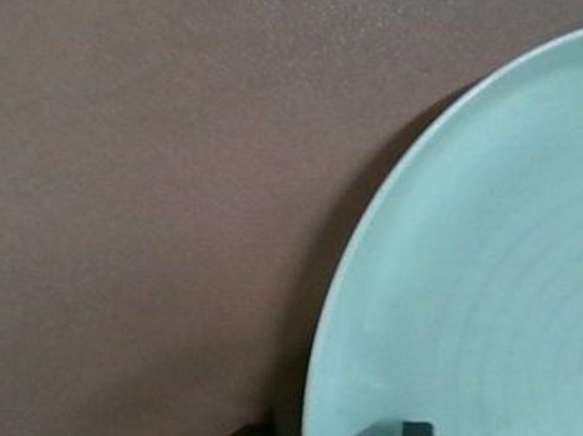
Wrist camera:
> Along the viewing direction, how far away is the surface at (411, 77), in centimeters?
approx. 15.2 centimeters
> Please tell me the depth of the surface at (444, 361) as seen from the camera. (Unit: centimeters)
approx. 15.9 centimeters
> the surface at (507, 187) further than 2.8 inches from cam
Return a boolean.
true
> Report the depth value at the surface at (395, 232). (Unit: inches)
approx. 6.0 inches
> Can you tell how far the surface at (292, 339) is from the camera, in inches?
approx. 6.1 inches
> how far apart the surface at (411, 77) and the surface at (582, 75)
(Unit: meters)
approx. 0.042 meters
